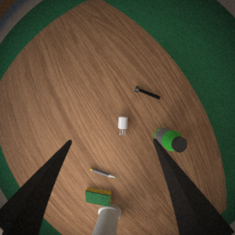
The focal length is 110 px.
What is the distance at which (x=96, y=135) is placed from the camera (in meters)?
0.329

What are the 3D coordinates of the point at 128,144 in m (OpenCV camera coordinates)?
(0.032, 0.081, 0.319)

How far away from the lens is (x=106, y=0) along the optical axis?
3.822 ft

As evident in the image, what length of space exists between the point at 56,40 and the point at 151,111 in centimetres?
49.7

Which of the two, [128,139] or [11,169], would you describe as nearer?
[128,139]

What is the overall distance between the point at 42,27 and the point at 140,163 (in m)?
2.686

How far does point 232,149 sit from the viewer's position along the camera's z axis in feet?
3.097

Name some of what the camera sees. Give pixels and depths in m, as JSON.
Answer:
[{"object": "marker", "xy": [101, 172], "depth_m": 0.315}, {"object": "charger", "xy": [123, 123], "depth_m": 0.294}, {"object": "bottle", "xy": [171, 139], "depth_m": 0.199}, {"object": "bolt", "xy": [146, 92], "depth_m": 0.302}, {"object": "sponge", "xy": [98, 196], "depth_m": 0.299}]

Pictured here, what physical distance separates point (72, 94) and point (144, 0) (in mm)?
2213

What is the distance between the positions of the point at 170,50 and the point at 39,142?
4.962ft

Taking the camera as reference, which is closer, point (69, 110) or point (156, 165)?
point (156, 165)

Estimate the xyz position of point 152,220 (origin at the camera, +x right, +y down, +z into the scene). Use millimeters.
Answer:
(151, 440, 304)

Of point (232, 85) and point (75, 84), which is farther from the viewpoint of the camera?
point (232, 85)

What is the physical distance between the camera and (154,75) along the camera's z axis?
0.312 meters

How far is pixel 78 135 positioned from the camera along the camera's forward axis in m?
0.336

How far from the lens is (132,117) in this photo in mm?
318

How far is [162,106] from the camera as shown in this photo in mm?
310

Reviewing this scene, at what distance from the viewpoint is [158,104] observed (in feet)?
1.020
